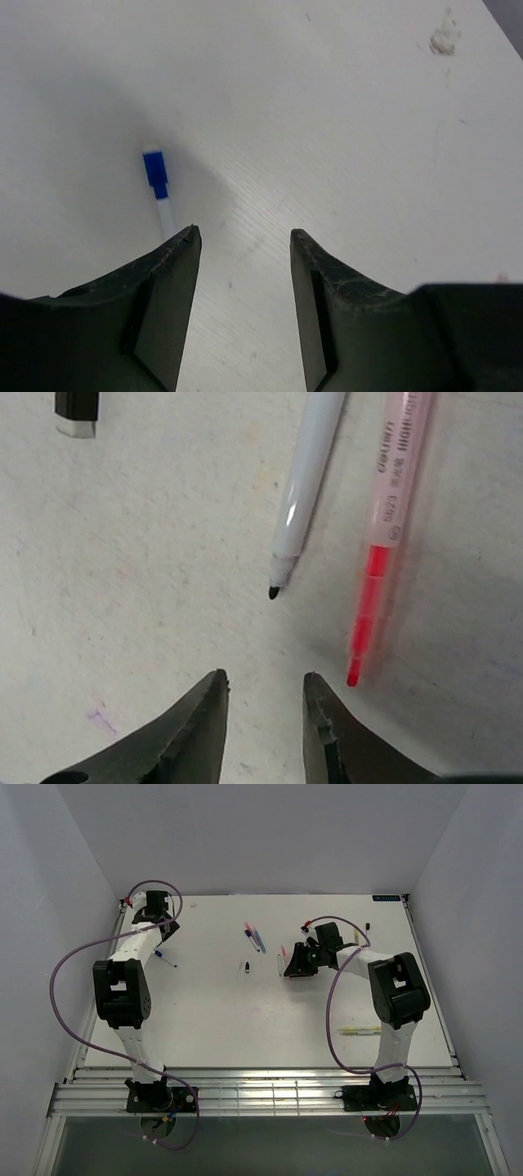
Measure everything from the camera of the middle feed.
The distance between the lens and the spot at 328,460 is 0.150m.
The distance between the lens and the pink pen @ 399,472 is 0.128m.
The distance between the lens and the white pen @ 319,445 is 0.145m.
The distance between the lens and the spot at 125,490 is 0.214m.
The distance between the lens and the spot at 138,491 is 0.209m.
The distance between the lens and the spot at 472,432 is 0.122m.
